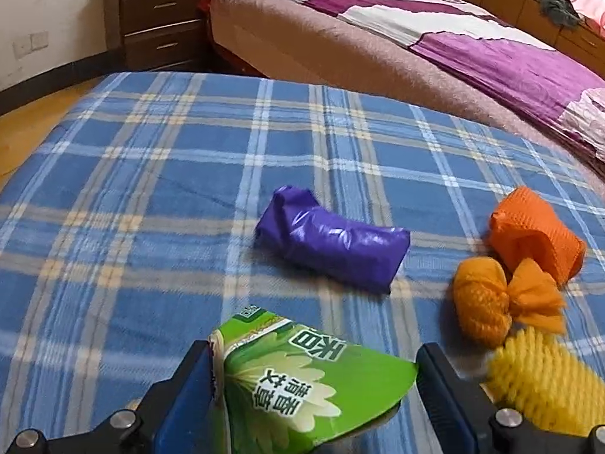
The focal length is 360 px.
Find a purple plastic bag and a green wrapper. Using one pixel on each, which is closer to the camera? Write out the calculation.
Purple plastic bag: pixel (354, 253), depth ≈ 17.7 cm
Green wrapper: pixel (296, 388), depth ≈ 9.8 cm
Depths: 9.8 < 17.7
Closer: green wrapper
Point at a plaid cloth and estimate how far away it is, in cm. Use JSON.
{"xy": [114, 250], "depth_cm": 17.2}
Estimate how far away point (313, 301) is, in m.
0.177
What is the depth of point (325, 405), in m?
0.094
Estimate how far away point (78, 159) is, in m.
0.210
